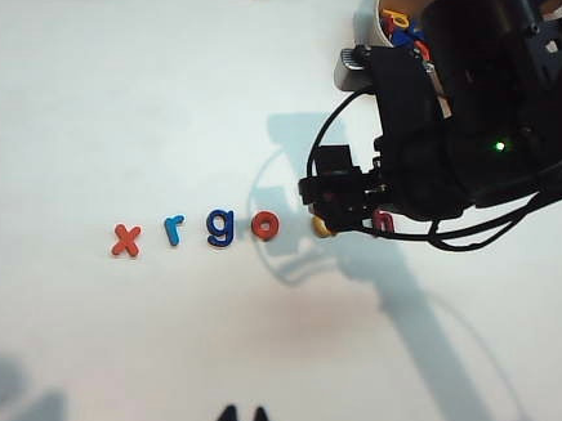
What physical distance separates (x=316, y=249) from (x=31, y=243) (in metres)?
0.233

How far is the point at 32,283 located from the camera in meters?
0.438

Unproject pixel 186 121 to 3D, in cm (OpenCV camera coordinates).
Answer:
(-8.5, -8.0, 52.9)

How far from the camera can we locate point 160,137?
515 mm

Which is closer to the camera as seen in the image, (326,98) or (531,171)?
(531,171)

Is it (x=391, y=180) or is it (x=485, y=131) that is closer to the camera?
(x=485, y=131)

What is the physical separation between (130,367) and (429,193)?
0.253 m

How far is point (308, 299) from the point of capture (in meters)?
0.508

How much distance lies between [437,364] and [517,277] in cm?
14.2

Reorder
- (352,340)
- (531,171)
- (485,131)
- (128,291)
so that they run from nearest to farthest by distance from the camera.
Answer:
(531,171) < (485,131) < (128,291) < (352,340)

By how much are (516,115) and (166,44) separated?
0.362 meters

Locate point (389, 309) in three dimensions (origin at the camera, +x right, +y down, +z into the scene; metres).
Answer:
(0.099, 0.090, 0.531)

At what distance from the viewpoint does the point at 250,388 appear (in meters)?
0.464

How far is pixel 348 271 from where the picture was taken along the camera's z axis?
53.2 cm

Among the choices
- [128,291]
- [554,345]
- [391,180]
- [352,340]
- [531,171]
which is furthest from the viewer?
[554,345]

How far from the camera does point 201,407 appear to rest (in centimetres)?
44.7

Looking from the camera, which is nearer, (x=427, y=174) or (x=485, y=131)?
(x=485, y=131)

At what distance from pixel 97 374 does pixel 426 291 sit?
0.977 ft

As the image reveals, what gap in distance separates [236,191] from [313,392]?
183 millimetres

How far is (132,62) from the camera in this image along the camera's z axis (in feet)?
1.746

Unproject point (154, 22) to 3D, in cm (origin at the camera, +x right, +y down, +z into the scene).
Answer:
(-12.0, -17.8, 55.5)

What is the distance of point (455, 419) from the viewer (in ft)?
1.688

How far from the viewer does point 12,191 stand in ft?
1.499
